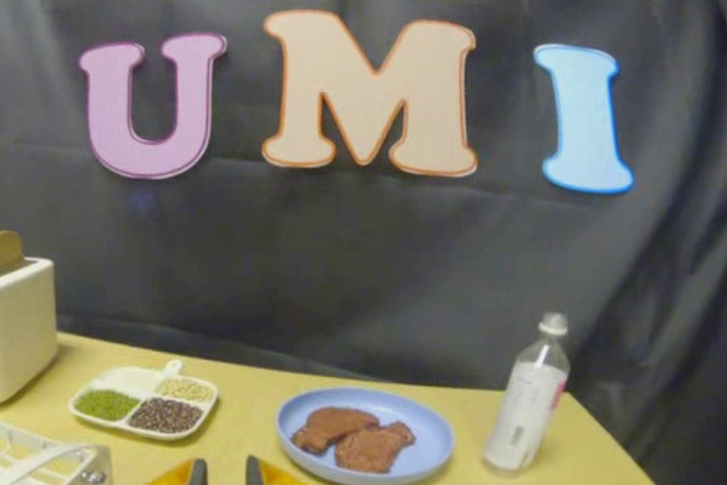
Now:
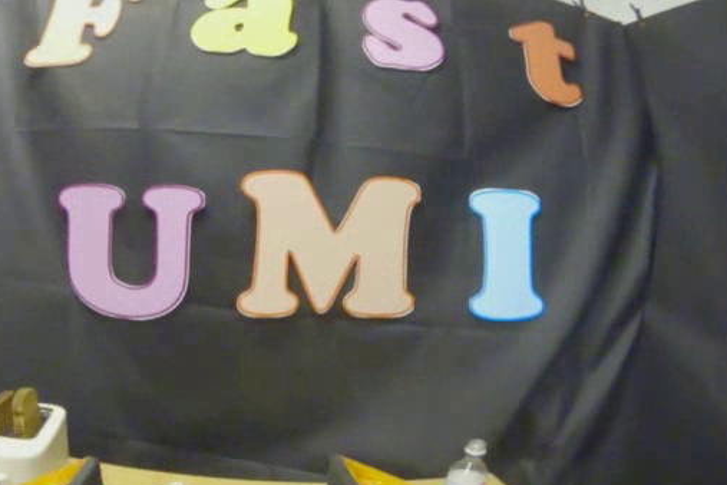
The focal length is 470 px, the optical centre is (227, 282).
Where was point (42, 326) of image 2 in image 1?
[58, 192]
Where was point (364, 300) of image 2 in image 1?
[416, 152]
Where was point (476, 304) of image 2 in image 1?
[552, 168]
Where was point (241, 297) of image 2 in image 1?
[268, 143]
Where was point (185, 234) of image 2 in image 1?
[206, 81]
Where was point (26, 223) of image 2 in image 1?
[47, 91]
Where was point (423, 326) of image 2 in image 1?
[490, 191]
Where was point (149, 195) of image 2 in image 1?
[168, 46]
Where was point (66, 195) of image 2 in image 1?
[86, 58]
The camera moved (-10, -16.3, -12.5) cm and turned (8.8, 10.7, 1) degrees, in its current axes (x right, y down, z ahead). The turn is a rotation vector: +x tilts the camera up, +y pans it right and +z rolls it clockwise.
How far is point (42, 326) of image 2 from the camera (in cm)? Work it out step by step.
In image 1: (58, 192)
Lens distortion: too large to triangulate
Depth: about 92.4 cm
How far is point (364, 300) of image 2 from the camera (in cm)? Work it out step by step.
In image 1: (416, 152)
Lens distortion: too large to triangulate
Depth: about 86.5 cm
